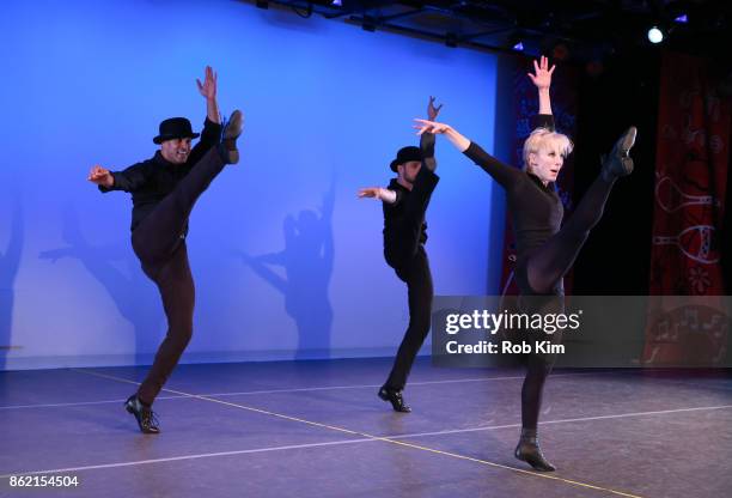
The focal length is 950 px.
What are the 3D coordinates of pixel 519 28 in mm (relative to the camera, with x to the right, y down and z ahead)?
(1352, -1941, 8328)

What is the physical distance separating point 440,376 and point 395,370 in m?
1.90

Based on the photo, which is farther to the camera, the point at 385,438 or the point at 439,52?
the point at 439,52

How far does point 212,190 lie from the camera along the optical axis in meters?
7.48

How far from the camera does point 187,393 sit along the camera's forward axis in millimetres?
5734

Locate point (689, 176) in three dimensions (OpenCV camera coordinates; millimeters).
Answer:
(3051, -682, 8930)

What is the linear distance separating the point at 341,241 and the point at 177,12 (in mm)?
2360

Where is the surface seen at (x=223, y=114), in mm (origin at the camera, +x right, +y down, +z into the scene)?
(-1123, -1057, 7438)

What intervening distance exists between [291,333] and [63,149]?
2.41 metres

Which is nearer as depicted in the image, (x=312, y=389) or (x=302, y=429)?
(x=302, y=429)

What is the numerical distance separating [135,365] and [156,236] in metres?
3.04

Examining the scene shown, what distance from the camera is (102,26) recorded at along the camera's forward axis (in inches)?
273

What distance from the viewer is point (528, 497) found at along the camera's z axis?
11.0 ft

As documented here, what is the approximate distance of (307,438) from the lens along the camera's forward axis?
4.36 meters

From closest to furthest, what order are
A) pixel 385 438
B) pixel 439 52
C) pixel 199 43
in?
pixel 385 438
pixel 199 43
pixel 439 52

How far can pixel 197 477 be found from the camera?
11.5 feet

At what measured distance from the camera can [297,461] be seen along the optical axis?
386cm

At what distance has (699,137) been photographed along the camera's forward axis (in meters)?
8.97

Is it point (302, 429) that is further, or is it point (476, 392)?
point (476, 392)

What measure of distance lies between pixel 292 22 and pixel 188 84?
115 centimetres

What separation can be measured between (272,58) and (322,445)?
439cm

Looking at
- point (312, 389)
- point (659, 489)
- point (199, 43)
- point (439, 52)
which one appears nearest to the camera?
point (659, 489)

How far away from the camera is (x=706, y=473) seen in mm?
3891
